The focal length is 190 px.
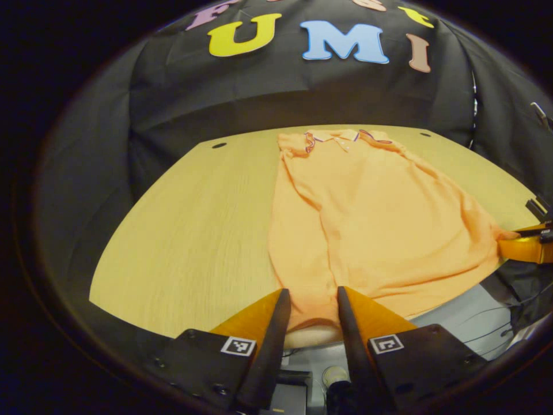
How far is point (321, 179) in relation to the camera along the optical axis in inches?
13.08

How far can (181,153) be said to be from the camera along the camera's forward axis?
32.37 inches

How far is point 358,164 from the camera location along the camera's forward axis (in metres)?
0.366

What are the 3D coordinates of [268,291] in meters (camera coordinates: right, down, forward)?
(-0.011, 0.091, 0.161)

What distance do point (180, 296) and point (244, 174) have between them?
11.75 inches

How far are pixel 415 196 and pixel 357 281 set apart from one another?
0.205m

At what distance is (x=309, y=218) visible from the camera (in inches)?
9.83

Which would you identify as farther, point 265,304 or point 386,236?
point 386,236

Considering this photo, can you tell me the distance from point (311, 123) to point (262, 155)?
15.63 inches

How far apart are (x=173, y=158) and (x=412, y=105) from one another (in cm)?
124.5

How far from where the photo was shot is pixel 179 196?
1.169 feet

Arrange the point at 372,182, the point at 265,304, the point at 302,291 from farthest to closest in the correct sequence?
the point at 372,182
the point at 302,291
the point at 265,304

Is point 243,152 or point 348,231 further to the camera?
point 243,152

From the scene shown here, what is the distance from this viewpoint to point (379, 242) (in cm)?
19.2

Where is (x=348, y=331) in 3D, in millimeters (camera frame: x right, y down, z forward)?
(35, 76, 72)

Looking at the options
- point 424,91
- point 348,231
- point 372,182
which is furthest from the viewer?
point 424,91

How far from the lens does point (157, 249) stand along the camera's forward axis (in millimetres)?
232

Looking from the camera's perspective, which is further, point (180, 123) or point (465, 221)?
point (180, 123)

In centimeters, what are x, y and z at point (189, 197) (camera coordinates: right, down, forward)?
(-17.8, -2.2, 34.5)

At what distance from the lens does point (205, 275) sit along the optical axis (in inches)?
7.32

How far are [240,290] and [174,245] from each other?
0.134 m

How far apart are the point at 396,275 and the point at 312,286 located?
86mm

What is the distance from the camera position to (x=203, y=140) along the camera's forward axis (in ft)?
2.585
